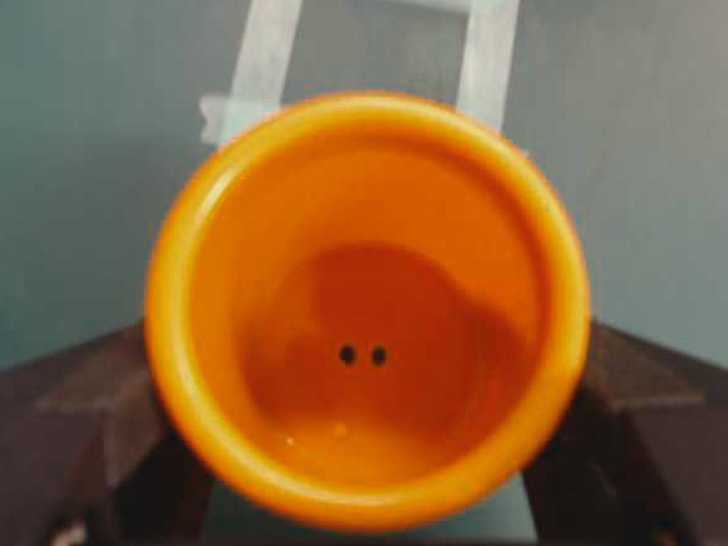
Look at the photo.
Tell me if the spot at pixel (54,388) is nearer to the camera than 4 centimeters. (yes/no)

No

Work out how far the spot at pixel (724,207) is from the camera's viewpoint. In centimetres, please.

It's roughly 19.3 centimeters from the lens.

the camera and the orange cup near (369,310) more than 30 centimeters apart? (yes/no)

No

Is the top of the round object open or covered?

Open

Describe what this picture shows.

A close view from above into an orange cup with two small dark dots at its bottom, with dark gripper fingers on either side and pale tape strips on a grey-green surface behind it.

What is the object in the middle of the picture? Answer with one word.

Cup

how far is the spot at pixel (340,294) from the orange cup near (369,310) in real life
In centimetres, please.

Approximately 0.6 centimeters.

